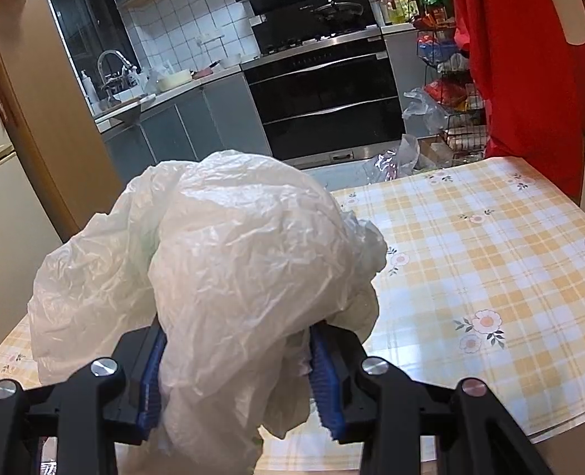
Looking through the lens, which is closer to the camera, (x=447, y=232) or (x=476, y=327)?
(x=476, y=327)

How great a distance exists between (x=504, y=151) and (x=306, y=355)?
78.8 centimetres

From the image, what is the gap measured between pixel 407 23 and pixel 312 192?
1970 millimetres

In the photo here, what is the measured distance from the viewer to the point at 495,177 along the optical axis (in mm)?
608

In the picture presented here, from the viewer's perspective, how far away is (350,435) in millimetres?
66

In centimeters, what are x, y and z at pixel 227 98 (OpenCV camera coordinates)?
(-40.3, -90.5, 207.7)

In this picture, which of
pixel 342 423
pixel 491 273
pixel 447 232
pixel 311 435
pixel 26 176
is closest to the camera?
pixel 342 423

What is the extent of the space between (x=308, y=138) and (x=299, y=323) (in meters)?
2.184

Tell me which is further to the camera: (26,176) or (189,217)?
(26,176)

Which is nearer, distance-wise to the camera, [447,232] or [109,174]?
[447,232]

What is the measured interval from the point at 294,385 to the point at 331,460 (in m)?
0.248

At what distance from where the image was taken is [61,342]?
0.099 meters

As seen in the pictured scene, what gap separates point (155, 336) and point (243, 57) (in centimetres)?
274.3

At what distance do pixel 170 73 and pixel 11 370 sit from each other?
2465 mm

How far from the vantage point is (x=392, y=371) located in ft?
0.254

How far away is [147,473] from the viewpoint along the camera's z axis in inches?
2.86

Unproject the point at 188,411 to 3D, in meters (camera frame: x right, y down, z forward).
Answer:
(-0.023, 0.042, 0.071)

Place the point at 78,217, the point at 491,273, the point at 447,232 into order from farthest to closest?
the point at 78,217 → the point at 447,232 → the point at 491,273

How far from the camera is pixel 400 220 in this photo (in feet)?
1.932

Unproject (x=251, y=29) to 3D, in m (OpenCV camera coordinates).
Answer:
(-0.262, -1.587, 2.267)

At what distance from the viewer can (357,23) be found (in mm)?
1841

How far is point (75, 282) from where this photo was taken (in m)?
0.110

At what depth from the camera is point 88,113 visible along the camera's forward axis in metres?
1.082
